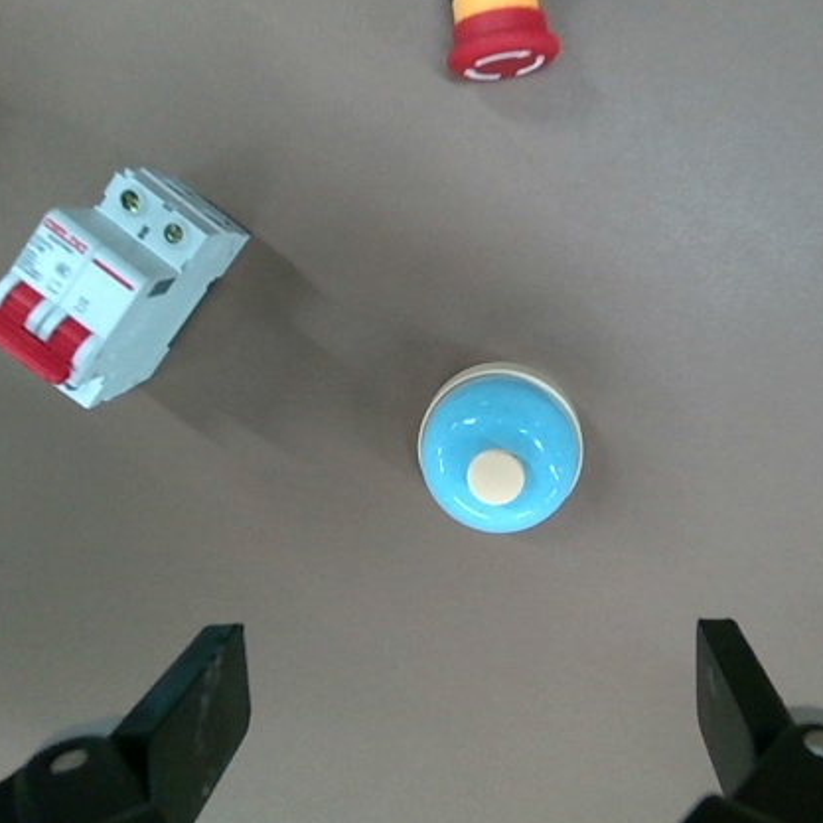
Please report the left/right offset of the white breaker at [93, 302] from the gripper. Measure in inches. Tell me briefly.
Something like 4.7 in left.
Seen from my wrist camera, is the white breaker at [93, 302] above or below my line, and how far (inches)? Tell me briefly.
That's 2.7 in up, gripper frame.
